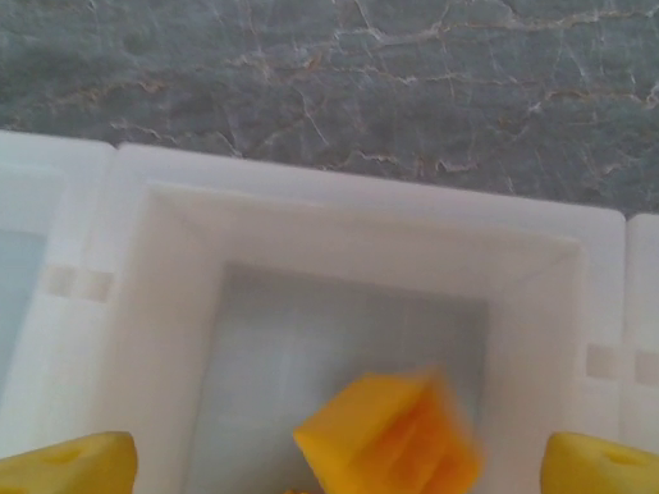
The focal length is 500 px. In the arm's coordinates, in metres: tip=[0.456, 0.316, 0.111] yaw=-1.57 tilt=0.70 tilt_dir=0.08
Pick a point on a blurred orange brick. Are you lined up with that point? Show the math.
Blurred orange brick: at (392, 458)
Spot straight below the gripper: (349, 439)
Gap right in the image ≈ 0.011 m
Gap up in the image ≈ -0.005 m
Image right, in the arm's axes = (cos(yaw), sin(yaw)) = (cos(-1.57), sin(-1.57)) = (0.001, -1.000)
Image up, in the arm's axes = (-sin(yaw), cos(yaw)) = (1.000, 0.001)
Move = gap right × image right + gap up × image up = 0.011 × (0.001, -1.000) + (-0.005) × (1.000, 0.001) = (-0.005, -0.011) m
Goal = tip + move = (0.456, 0.316) + (-0.005, -0.011) = (0.451, 0.305) m
Length of the move = √((-0.005)² + (-0.011)²) = 0.012 m
Lined up (within 0.02 m)? 0.012 < 0.02, so yes
